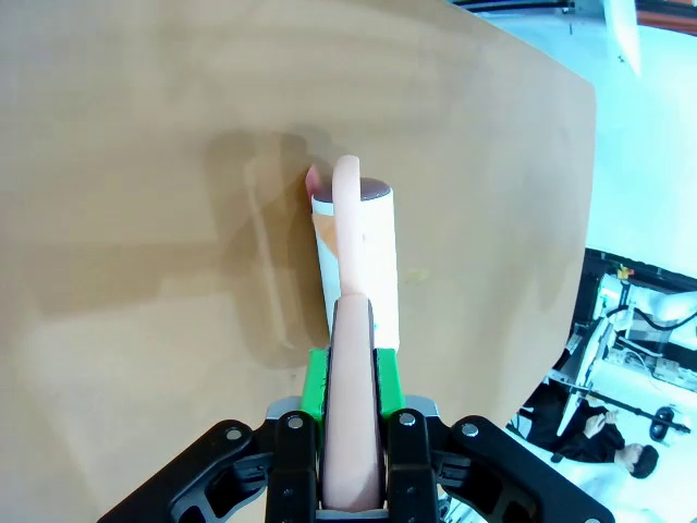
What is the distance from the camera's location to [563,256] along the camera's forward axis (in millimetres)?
594

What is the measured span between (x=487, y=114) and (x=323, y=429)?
30.8 centimetres

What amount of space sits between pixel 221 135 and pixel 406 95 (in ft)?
0.440

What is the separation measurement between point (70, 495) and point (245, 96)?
22.1 centimetres

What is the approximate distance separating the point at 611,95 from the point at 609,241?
51.8 centimetres

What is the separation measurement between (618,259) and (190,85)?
1485mm

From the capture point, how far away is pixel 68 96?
115 mm

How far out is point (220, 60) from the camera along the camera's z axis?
0.509 ft

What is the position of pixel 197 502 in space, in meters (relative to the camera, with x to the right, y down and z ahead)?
(-0.036, 0.056, 0.078)

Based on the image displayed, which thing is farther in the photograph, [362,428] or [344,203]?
[344,203]

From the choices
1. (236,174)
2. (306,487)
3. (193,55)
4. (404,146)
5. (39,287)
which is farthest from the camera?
(404,146)

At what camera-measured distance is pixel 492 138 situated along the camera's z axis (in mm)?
334

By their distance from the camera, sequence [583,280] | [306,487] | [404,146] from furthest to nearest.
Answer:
[583,280] > [404,146] > [306,487]

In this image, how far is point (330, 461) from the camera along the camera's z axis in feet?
0.316

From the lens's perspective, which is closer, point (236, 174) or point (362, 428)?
point (362, 428)

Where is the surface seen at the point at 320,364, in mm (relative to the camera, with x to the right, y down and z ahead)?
(-9, 33, 133)

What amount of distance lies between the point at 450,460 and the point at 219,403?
5.65 inches

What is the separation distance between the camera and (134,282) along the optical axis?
15.4 centimetres

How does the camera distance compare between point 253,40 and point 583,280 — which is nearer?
point 253,40

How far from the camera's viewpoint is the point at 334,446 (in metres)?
0.100

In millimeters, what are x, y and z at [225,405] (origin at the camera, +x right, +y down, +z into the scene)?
(-67, 76, 202)

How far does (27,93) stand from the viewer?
0.340ft

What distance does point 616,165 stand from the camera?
1107 millimetres
